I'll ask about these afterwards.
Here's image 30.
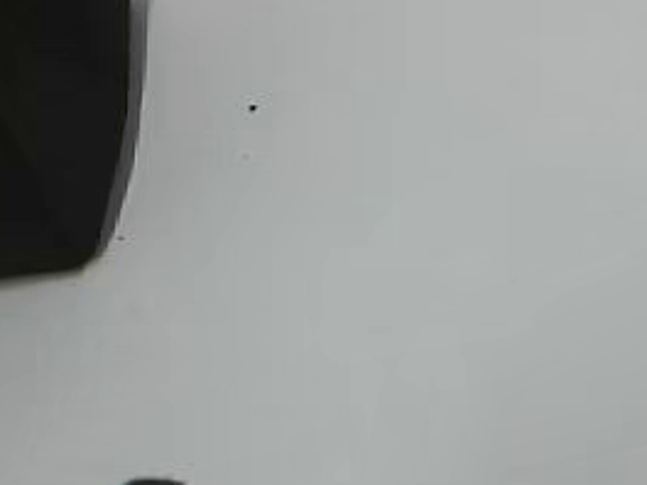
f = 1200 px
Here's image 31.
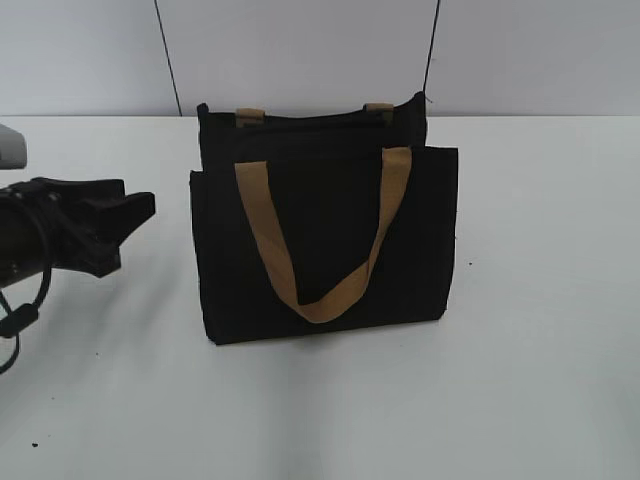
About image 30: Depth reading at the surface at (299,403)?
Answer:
387 mm
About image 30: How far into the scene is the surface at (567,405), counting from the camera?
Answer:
366 mm
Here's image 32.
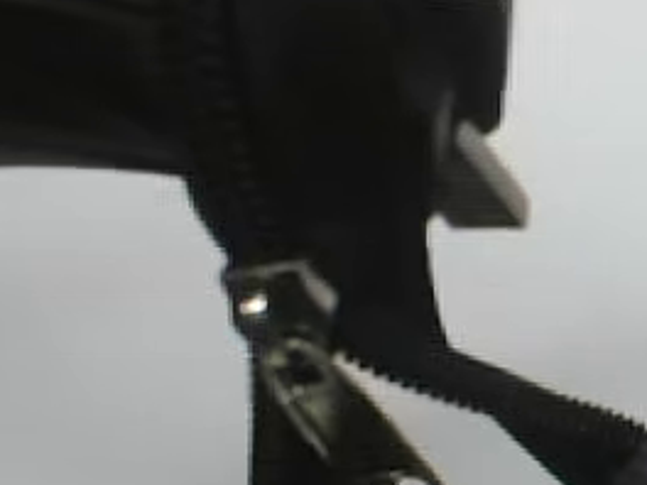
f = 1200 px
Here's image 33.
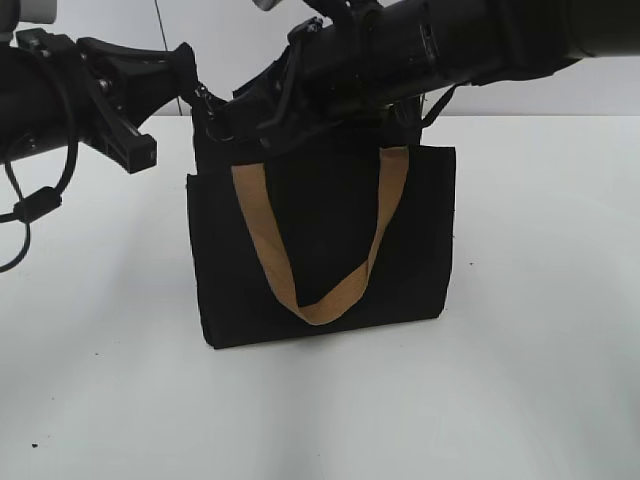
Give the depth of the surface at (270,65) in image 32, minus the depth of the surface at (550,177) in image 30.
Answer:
-330 mm
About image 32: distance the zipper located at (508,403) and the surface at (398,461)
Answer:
12 mm
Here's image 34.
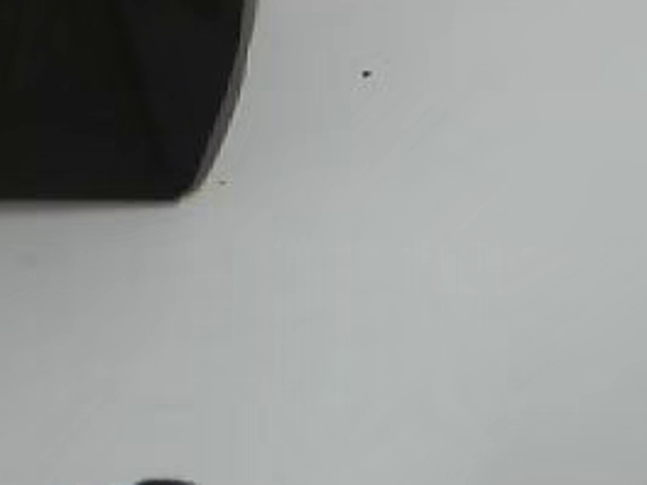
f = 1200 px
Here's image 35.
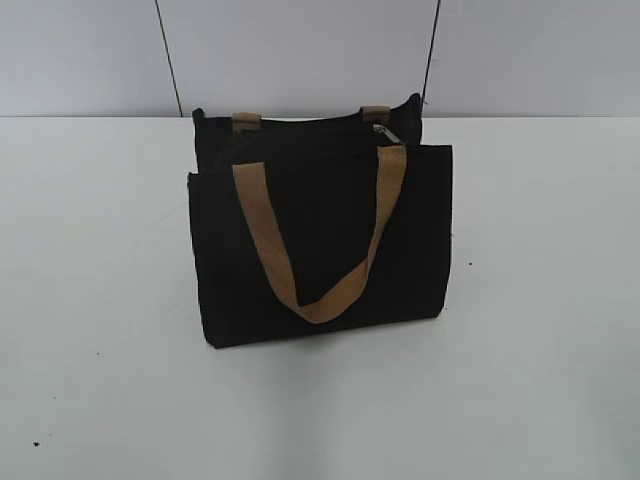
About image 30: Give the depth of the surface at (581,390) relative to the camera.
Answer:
368 mm
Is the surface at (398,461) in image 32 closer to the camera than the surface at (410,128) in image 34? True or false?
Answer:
True
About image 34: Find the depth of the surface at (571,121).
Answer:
440 mm
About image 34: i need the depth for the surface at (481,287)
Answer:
400 mm
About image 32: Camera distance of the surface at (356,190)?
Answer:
98 mm
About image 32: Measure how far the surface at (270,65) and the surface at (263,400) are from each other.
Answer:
32 mm
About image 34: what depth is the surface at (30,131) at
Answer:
419 mm
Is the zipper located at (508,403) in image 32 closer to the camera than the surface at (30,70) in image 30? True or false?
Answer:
True
